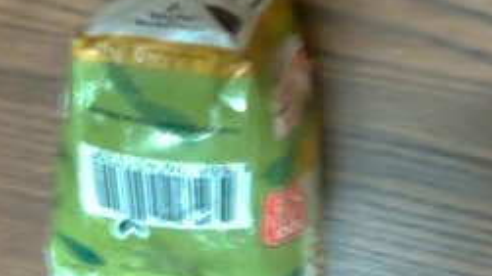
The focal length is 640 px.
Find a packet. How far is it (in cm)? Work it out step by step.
Position in the image: (185, 253)
Edge pixels: (55, 224), (316, 224)
Apparent size = 316 − 55 = 261 px
Actual size ≈ 6.3 cm
Depth = focal length × actual size ÷ apparent size = 640 × 6.3 ÷ 261 = 15.4 cm
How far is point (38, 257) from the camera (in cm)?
21.8
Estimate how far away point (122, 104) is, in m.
0.126
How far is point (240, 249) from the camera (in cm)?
14.4
